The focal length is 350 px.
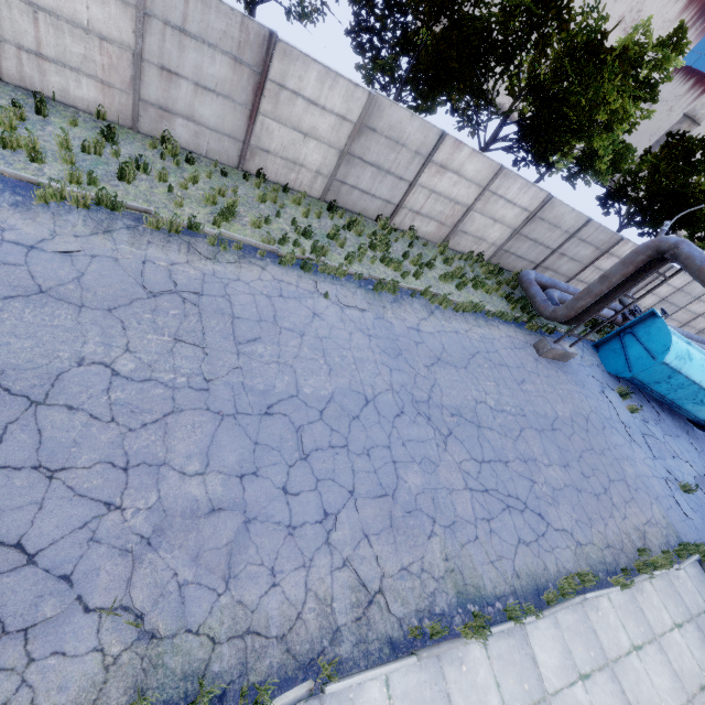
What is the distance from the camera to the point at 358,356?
8.75 metres

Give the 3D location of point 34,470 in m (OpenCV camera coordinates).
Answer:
(-4.11, 1.53, 4.56)

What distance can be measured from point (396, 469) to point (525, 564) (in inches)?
133

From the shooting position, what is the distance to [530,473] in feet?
30.0

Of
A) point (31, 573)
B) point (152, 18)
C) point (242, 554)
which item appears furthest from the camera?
point (152, 18)

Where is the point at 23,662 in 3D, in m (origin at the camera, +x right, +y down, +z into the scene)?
(-3.37, 3.18, 3.61)

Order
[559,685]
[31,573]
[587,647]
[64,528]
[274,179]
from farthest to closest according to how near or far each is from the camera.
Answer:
[274,179], [587,647], [559,685], [64,528], [31,573]

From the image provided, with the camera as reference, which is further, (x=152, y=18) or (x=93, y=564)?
(x=152, y=18)

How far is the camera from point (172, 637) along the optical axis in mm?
4230

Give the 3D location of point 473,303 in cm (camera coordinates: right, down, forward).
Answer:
(439, -178, 1284)

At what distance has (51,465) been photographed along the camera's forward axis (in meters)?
4.67

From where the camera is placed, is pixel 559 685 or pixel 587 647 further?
pixel 587 647

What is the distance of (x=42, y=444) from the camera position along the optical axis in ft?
15.6

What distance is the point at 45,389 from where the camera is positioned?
517 cm

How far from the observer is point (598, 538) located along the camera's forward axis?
8.87m

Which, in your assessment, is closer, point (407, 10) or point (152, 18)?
point (152, 18)

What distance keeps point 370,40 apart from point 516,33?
15.9 ft

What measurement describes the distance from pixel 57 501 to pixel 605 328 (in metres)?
23.5

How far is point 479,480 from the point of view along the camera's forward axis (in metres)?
8.13

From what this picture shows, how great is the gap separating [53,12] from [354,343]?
1010 cm

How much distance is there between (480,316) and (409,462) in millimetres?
7699

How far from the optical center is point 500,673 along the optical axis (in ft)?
18.9

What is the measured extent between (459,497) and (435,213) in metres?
11.0
